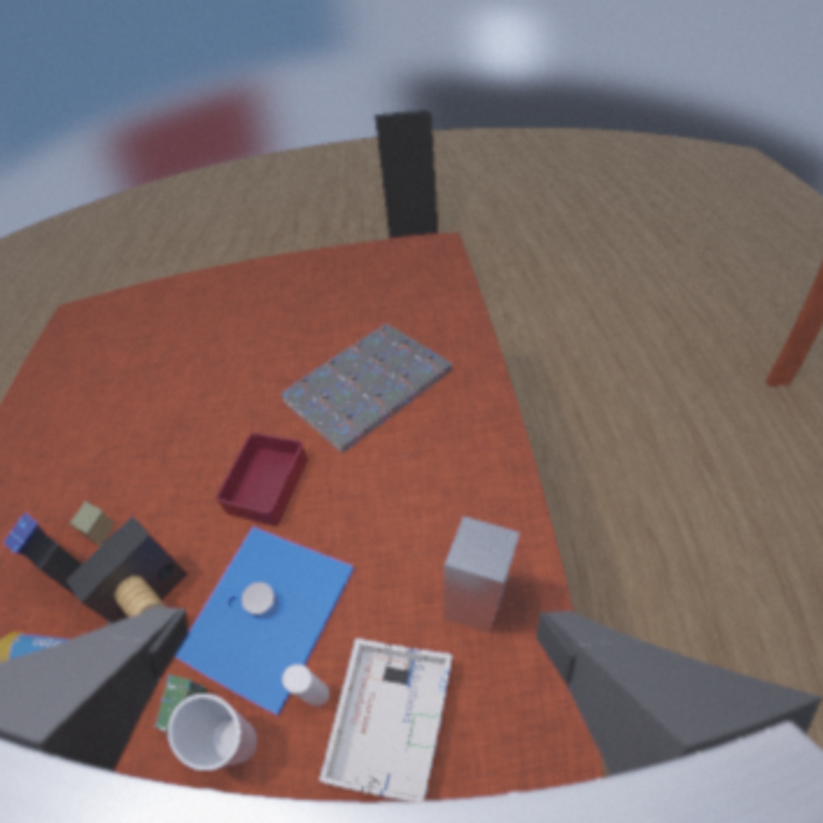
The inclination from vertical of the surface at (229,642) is 90°.
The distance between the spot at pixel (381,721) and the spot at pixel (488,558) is 22.5 cm.
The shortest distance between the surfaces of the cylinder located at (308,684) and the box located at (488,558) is 15.5 cm.
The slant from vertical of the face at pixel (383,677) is 90°.
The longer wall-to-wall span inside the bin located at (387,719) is 15.1 cm.
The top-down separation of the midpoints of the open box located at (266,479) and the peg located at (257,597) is 18.4 cm.
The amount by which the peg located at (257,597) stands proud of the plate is 2.3 cm.
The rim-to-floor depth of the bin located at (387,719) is 3.3 cm.
